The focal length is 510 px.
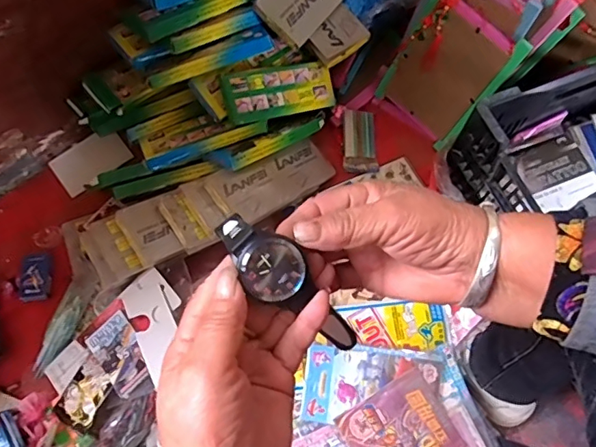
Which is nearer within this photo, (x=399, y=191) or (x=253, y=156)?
(x=399, y=191)

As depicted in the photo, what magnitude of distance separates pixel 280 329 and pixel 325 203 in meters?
0.078

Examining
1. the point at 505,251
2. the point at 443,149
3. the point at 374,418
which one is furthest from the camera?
the point at 443,149

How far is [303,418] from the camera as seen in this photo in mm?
631

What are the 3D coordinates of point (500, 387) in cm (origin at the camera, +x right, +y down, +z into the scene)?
(25.2, 20.5, 63.1)

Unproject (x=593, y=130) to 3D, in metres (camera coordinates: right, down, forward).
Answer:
(0.481, -0.151, 0.825)

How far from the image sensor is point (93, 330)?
702mm

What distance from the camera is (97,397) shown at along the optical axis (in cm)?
68.2

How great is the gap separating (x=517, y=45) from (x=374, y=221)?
0.546 meters

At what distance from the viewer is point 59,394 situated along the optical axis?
70.3 centimetres

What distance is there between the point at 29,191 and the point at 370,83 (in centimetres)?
59.8

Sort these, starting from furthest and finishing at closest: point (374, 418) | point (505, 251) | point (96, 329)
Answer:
point (96, 329), point (374, 418), point (505, 251)

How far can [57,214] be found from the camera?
810mm

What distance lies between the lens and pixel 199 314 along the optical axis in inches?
10.66

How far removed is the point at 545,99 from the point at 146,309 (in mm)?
668

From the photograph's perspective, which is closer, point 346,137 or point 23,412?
point 23,412

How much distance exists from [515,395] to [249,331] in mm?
488

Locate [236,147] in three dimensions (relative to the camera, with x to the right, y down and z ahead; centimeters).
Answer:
(-9.0, -11.2, 75.8)

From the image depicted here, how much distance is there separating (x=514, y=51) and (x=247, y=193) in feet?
1.376

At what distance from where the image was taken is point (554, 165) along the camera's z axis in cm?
79.3

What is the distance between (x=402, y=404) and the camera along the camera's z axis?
0.631 m

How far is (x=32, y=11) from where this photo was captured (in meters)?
0.638

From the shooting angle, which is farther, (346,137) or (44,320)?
(346,137)
